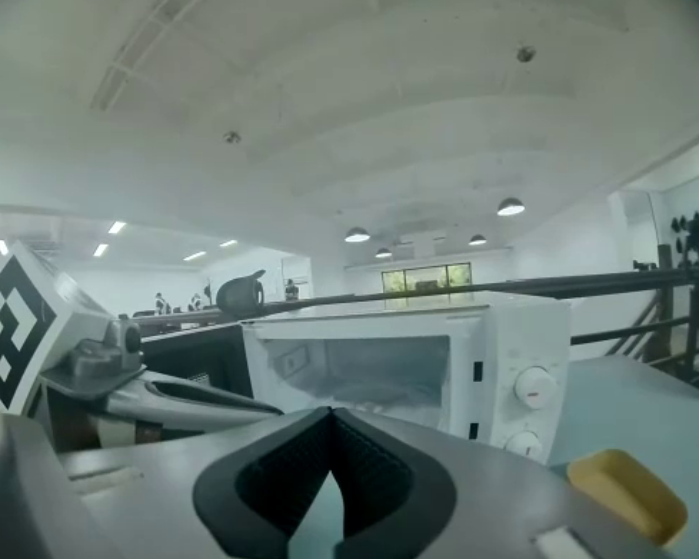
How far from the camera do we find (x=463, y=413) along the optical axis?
0.690 feet

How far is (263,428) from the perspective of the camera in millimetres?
71

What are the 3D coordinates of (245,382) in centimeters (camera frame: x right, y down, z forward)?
(-16.1, 15.7, 28.8)

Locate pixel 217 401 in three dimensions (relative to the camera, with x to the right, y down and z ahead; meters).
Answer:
(-0.094, 0.086, 0.124)

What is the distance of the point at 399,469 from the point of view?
0.06 metres

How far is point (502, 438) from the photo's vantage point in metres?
0.17

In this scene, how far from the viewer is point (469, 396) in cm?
21.0

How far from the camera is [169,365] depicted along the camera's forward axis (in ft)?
0.66

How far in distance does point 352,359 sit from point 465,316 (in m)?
0.37

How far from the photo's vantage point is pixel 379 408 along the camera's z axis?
37.4cm

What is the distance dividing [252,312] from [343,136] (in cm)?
344.4

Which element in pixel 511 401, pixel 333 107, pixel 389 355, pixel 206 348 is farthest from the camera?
pixel 333 107

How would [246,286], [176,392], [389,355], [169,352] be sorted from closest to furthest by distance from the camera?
[176,392] < [169,352] < [389,355] < [246,286]

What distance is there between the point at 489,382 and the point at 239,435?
239 millimetres

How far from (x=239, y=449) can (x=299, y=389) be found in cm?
42.2

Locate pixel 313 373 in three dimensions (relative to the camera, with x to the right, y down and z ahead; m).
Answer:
(-0.086, 0.229, 0.491)

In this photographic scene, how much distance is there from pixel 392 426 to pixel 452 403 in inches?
7.47

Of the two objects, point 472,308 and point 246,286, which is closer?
point 472,308

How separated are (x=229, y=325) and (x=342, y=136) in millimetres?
3705

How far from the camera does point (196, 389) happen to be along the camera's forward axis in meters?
0.13

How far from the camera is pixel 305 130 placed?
9.732ft

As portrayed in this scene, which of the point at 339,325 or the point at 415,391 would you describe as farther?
the point at 415,391

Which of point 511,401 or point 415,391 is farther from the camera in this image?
point 415,391
